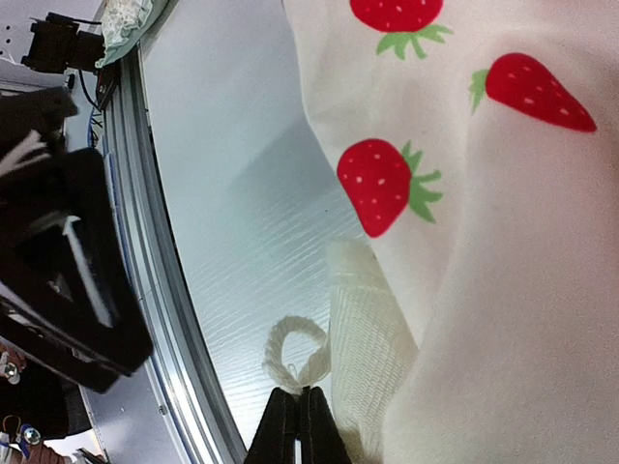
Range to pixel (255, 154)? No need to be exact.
Approx. 9 inches
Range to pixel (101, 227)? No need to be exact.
Approx. 4 inches
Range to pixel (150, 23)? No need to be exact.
Approx. 13 inches
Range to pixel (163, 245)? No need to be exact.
Approx. 12 inches
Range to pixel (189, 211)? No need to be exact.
Approx. 11 inches
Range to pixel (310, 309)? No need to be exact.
Approx. 8 inches
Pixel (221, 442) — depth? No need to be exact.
Approx. 10 inches
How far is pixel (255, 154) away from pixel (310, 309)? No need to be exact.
Approx. 5 inches
